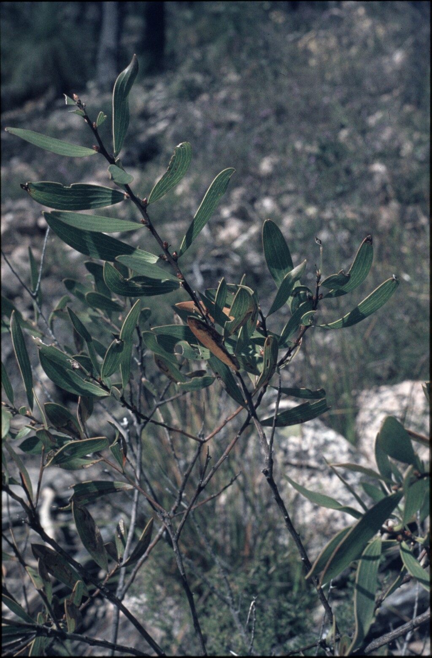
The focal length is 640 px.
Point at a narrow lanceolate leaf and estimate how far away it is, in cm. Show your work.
Position in the image: (122, 104)
Opposite edges: (115, 156), (135, 55)
Span in the image = √((135 - 115)² + (156 - 55)²) = 103 px
Actual span ≈ 6.9 cm
Distance = focal length · actual span / span in the image = 640 · 6.9 / 103 = 42.9 cm
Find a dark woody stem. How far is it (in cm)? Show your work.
Position in the image: (143, 215)
Opposite edges: (74, 95), (210, 324)
Span in the image = √((210 - 74)² + (324 - 95)²) = 266 px
Actual span ≈ 18.3 cm
Distance = focal length · actual span / span in the image = 640 · 18.3 / 266 = 44.0 cm
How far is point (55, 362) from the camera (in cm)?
46.8
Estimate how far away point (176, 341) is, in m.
0.491
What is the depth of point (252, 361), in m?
0.493
